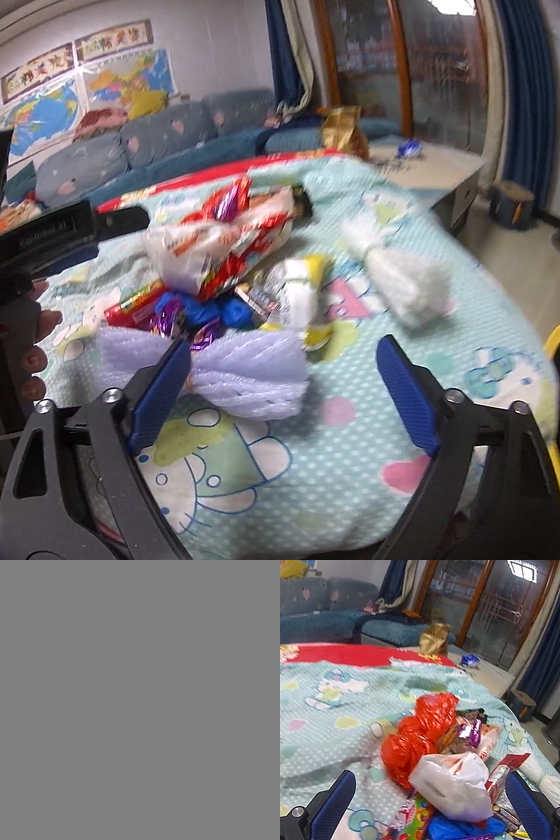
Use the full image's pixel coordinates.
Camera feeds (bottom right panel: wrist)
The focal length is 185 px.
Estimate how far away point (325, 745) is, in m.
0.170
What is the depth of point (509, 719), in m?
0.393
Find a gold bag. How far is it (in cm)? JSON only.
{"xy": [435, 637], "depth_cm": 94.5}
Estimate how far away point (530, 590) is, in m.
1.636
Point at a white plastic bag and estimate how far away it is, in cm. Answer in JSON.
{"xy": [456, 786], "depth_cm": 13.3}
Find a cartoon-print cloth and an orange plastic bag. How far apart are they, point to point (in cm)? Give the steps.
Cartoon-print cloth: at (282, 704), depth ~ 21.8 cm
Orange plastic bag: at (420, 731), depth ~ 21.2 cm
Offset across the image ~ 22.3 cm
Depth offset = 21.8 - 21.2 = 0.6 cm
Total distance = sqrt(offset across the image**2 + depth offset**2) = sqrt(22.3**2 + 0.6**2) = 22.3 cm
